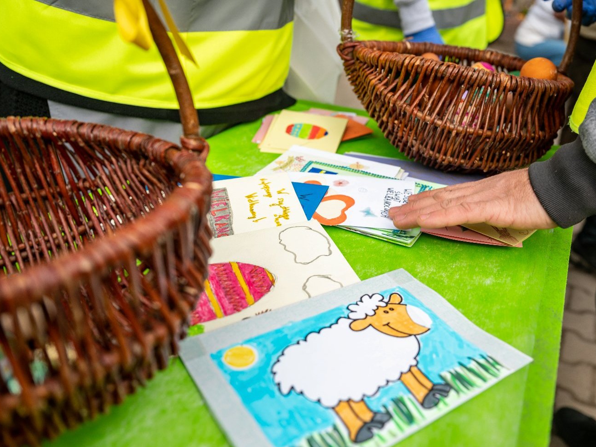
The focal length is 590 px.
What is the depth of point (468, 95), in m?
0.714
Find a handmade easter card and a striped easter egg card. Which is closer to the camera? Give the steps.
Handmade easter card: pixel (268, 273), depth ≈ 57.9 cm
Striped easter egg card: pixel (303, 132), depth ≈ 91.2 cm
Comparison: 57.9 < 91.2
Answer: handmade easter card
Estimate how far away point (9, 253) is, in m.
0.536
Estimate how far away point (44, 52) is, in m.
0.727
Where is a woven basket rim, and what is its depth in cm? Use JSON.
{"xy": [453, 70], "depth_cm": 70.1}
